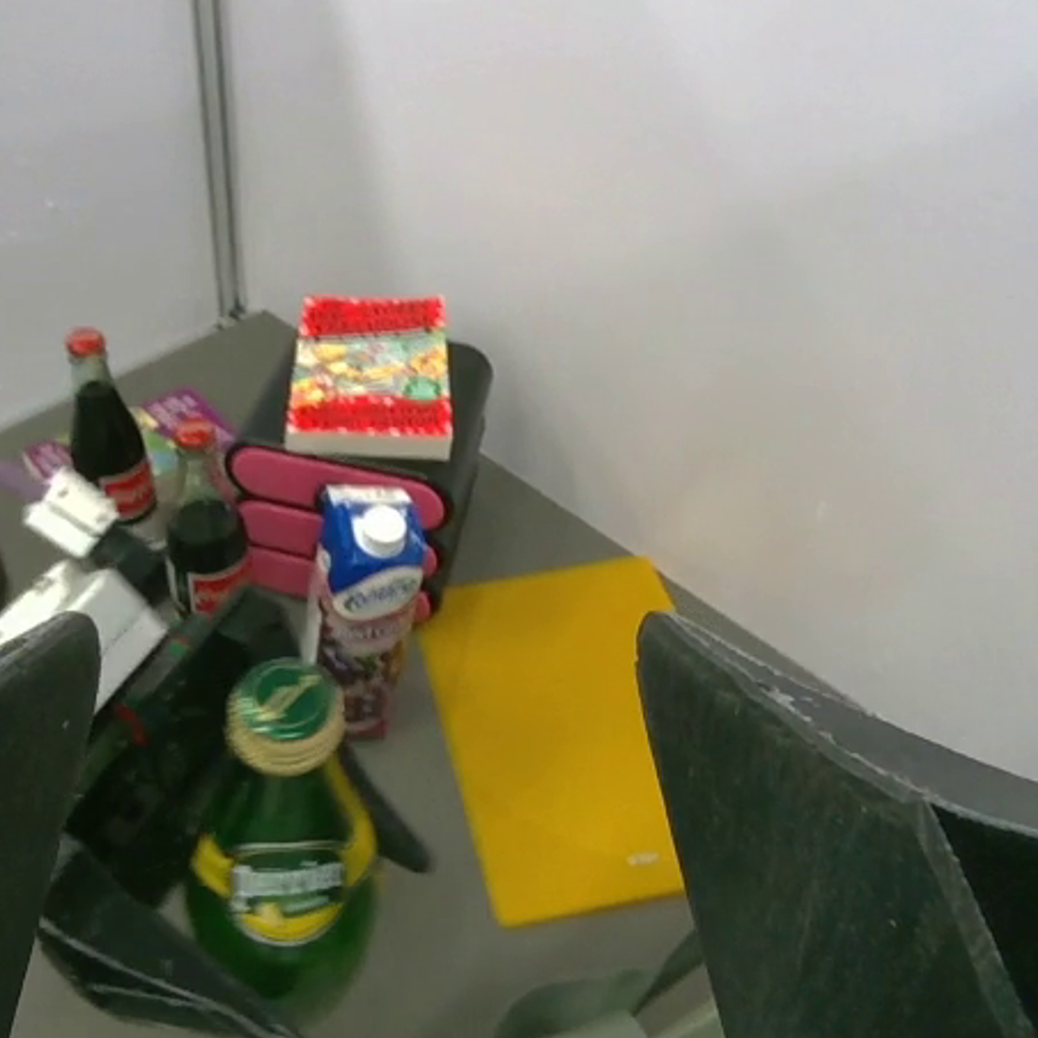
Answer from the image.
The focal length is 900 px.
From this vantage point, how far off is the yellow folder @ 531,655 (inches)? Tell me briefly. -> The range from the camera to the yellow folder @ 531,655 is 32.0 inches.
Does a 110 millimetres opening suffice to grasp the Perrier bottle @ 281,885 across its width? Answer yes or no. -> Yes
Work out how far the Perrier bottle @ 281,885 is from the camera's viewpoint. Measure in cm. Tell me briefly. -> From the viewpoint of this photo, the Perrier bottle @ 281,885 is 26.5 centimetres away.
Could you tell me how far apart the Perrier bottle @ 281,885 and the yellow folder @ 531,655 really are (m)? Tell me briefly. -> The distance from the Perrier bottle @ 281,885 to the yellow folder @ 531,655 is 0.571 metres.
